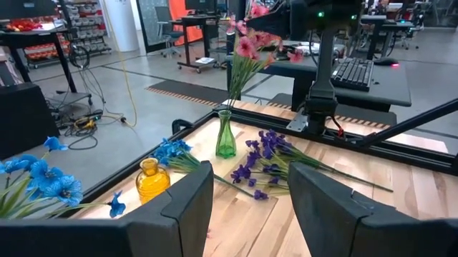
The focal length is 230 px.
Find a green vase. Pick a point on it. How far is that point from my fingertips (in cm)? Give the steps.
Where the fingertips would meet: pixel (252, 171), depth ≈ 11.0 cm
Green vase: pixel (225, 137), depth ≈ 64.8 cm
Forward = object depth − fingertip depth = 64.8 − 11.0 = 53.8 cm
Right of the fingertips ≈ -2.5 cm
Down from the fingertips ≈ 0.0 cm
Total distance = √(forward² + right² + down²) = √(53.8² + (-2.5)² + 0.0²) = 53.9 cm
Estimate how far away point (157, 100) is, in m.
3.294
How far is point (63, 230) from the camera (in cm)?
3.5
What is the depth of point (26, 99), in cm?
208.6
